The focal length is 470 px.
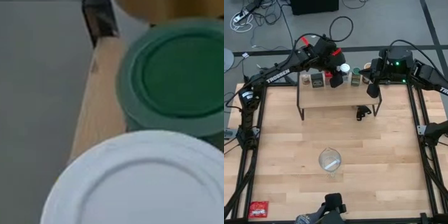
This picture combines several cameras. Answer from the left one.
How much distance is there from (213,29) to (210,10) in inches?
1.02

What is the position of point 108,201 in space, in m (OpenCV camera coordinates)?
(-0.001, 0.018, 0.094)

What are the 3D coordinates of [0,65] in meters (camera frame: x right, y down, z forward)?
(-0.378, -0.154, 1.608)

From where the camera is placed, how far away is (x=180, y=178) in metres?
0.10

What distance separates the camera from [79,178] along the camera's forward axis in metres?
0.10

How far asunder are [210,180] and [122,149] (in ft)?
0.06

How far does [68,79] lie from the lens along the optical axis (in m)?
1.52

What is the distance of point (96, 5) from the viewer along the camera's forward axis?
287mm

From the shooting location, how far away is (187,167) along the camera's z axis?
0.10m

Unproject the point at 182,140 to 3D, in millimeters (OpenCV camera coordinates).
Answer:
(15, 6, 100)

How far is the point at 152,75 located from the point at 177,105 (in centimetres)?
1.4

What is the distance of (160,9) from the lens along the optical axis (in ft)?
0.57

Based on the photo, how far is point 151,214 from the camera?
0.09m

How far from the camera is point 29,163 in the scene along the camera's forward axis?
1.37 metres

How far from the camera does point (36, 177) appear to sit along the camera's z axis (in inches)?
52.69
